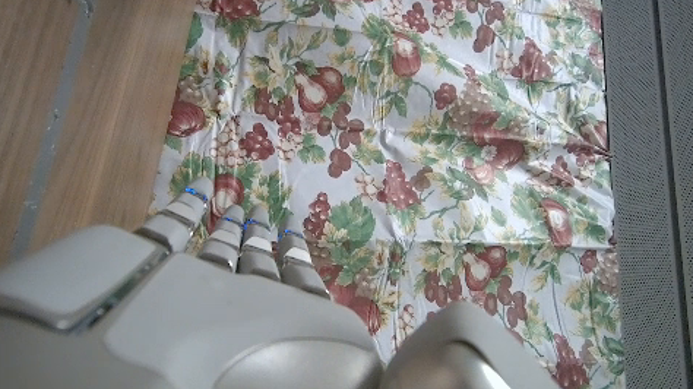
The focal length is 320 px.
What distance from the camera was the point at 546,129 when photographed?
684 mm

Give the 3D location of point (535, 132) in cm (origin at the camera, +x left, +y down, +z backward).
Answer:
(-36.3, -11.2, -67.3)

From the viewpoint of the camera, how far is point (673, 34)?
4.243 feet

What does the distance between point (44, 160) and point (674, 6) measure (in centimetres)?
186.2

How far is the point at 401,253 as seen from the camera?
55.7cm

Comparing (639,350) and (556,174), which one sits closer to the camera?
(556,174)

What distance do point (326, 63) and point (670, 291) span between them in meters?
1.367

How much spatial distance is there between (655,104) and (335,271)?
1.439 m

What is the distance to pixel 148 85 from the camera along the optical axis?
0.383m

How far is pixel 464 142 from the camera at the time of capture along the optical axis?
0.659 metres

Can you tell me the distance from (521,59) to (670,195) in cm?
94.6

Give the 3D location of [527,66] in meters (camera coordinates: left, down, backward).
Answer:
(-0.371, -0.247, -0.720)

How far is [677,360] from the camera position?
115.7cm

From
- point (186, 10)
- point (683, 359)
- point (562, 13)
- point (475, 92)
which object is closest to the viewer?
point (186, 10)

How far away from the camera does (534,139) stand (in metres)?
0.673

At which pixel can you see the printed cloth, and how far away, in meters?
(408, 97), 0.619 meters

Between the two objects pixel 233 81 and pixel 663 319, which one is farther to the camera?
pixel 663 319

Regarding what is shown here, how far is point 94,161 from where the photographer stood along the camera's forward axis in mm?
284
